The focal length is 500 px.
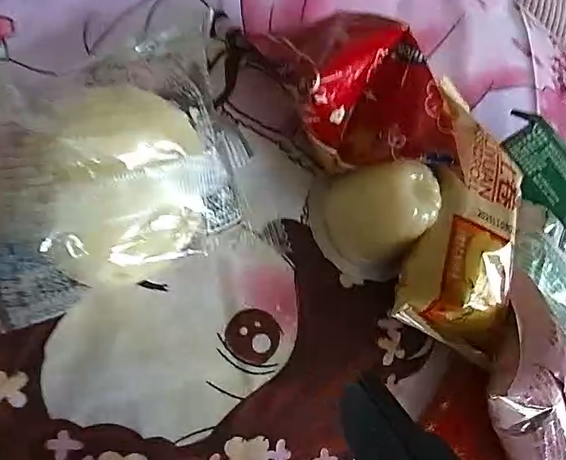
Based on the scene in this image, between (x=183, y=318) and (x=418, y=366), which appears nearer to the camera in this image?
(x=183, y=318)

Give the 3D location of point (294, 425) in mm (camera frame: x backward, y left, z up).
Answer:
(-162, -6, -66)

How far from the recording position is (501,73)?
0.888 feet

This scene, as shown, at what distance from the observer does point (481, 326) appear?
0.172 m

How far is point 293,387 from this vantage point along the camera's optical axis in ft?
0.543

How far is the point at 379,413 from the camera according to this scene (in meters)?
0.099

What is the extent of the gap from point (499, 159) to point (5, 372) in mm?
188

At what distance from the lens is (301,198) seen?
0.611ft

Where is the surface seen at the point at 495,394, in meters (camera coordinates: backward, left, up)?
(-0.154, -0.076, -0.054)

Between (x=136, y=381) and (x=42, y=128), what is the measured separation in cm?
8.1

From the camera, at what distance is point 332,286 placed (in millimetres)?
182

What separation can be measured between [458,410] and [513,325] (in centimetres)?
4.4

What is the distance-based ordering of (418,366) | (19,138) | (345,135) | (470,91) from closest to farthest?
1. (19,138)
2. (345,135)
3. (418,366)
4. (470,91)

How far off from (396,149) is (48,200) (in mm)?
111

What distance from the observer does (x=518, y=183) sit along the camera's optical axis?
0.597ft

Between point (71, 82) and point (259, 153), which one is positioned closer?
point (71, 82)

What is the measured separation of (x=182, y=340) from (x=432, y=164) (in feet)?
0.355

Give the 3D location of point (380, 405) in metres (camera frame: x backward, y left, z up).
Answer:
(-0.101, -0.022, -0.037)

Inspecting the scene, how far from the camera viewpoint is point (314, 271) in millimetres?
180

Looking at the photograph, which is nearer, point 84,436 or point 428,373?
point 84,436

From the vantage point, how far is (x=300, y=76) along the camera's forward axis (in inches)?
5.50

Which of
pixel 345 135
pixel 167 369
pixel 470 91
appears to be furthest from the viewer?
pixel 470 91
